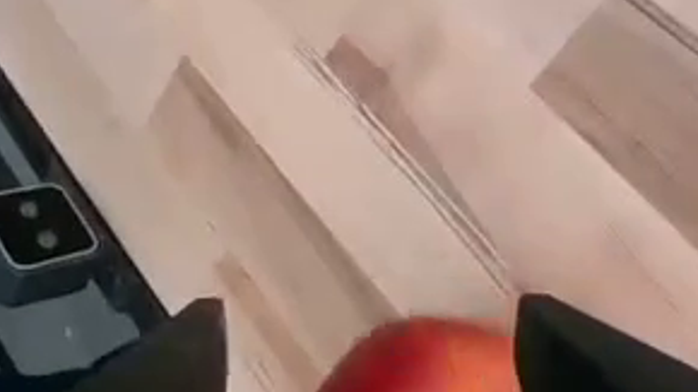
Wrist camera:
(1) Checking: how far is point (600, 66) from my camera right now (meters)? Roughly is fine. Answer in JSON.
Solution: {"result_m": 0.22}
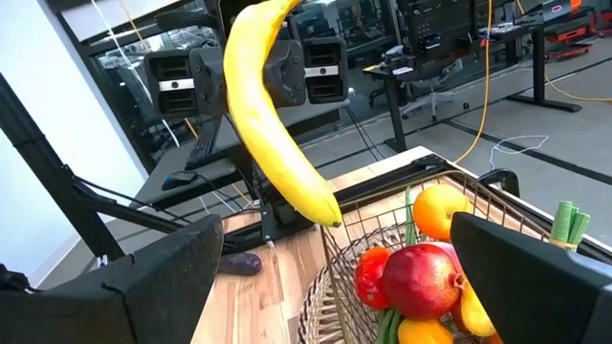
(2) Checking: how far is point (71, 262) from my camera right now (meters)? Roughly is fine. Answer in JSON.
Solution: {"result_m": 2.85}
